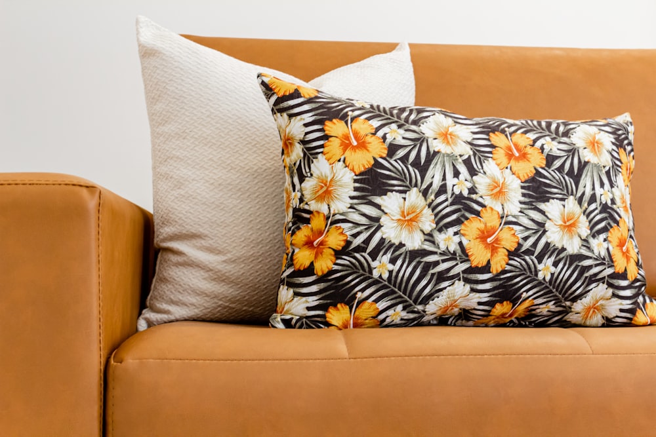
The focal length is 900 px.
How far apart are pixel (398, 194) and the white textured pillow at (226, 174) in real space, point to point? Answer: Roughly 0.31 m.
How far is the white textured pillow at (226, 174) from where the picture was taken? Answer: Roughly 1.47 m.
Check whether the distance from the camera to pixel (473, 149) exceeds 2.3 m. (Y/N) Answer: N.
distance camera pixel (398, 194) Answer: Roughly 1.31 m.
